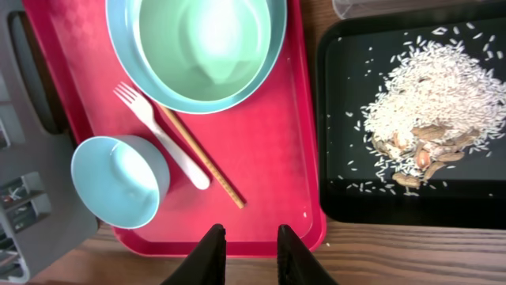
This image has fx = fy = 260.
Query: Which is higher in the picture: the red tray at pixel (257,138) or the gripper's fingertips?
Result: the red tray at pixel (257,138)
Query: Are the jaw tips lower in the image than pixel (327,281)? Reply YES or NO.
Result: NO
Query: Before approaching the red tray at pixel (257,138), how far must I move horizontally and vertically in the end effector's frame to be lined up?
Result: 0.006 m to the right, 0.045 m down
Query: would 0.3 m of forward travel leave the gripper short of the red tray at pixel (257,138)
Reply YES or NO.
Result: NO
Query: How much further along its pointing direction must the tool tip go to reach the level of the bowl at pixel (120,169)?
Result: 0.229 m
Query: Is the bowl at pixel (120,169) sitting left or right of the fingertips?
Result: left
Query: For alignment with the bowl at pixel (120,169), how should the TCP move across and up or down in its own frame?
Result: 0.179 m to the left, 0.107 m down
